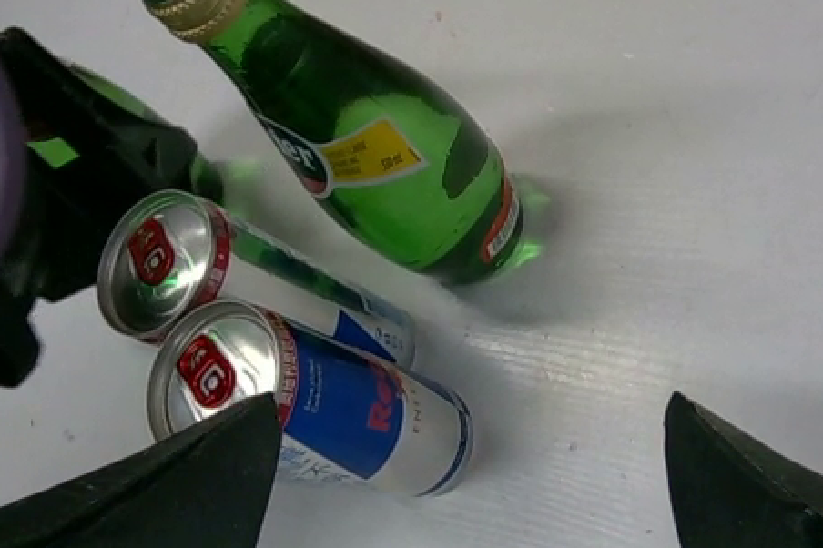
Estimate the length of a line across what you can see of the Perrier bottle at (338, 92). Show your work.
Real span ≈ 4.6 cm
Opposite edges: (280, 151), (379, 51)
Span in the image = √((379 − 280)² + (151 − 51)²) = 141 px
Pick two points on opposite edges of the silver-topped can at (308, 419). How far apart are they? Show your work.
Real span ≈ 4.5 cm
Opposite edges: (290, 479), (332, 343)
Span in the image = √((332 − 290)² + (479 − 343)²) = 142 px
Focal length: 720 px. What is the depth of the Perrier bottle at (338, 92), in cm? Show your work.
Distance = focal length × real span ÷ span in the image = 720 × 4.6 ÷ 141 = 23.5 cm
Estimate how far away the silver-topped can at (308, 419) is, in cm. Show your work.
Distance = focal length × real span ÷ span in the image = 720 × 4.5 ÷ 142 = 22.8 cm
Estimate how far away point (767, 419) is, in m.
0.272
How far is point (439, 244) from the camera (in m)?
0.284
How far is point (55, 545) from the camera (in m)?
0.076
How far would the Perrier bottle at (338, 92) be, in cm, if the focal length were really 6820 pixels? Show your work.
Distance = focal length × real span ÷ span in the image = 6820 × 4.6 ÷ 141 = 222.5 cm
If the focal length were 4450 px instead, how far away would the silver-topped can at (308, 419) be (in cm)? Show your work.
Distance = focal length × real span ÷ span in the image = 4450 × 4.5 ÷ 142 = 141.0 cm
